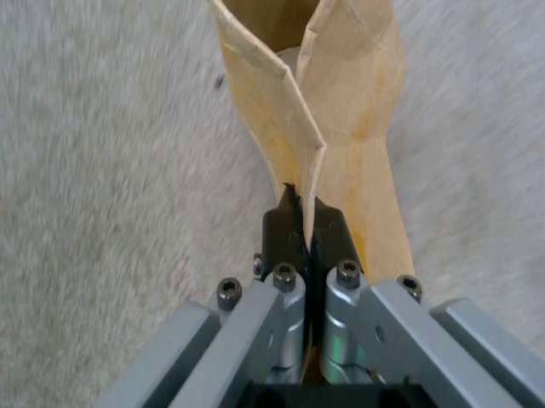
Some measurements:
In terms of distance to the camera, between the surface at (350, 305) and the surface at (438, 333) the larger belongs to the surface at (350, 305).
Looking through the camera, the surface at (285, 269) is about 0.09m away.
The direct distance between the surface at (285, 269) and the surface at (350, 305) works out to 0.02m.
